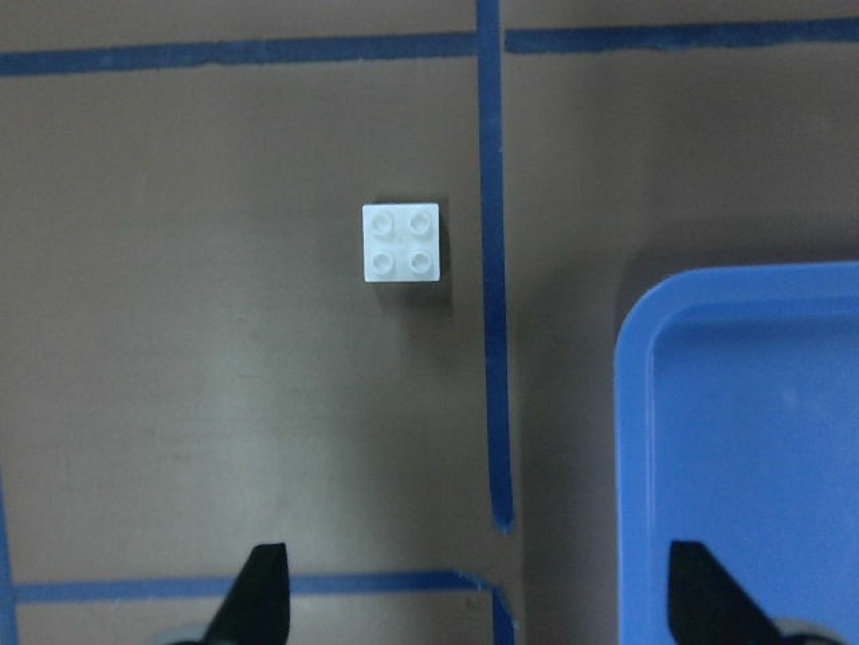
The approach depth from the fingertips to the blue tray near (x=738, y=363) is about 11 cm.
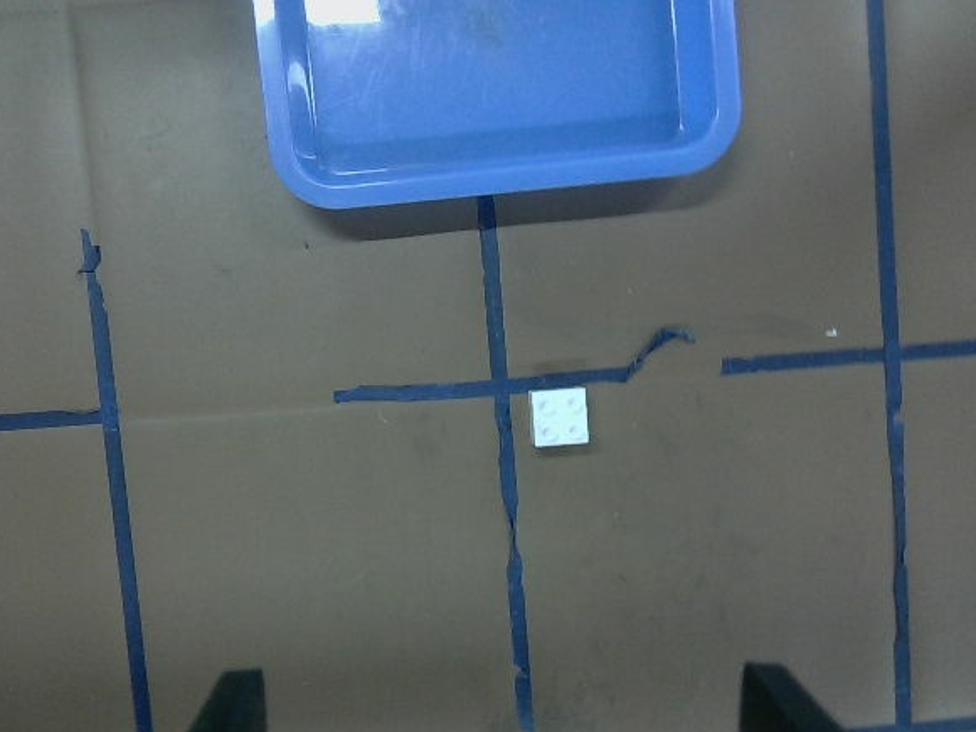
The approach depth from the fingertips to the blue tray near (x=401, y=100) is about 32 cm.
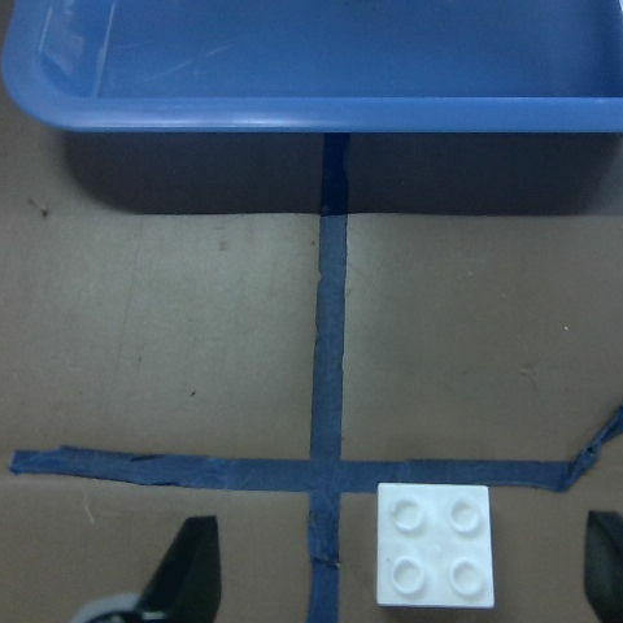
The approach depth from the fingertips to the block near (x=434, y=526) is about 1 cm.
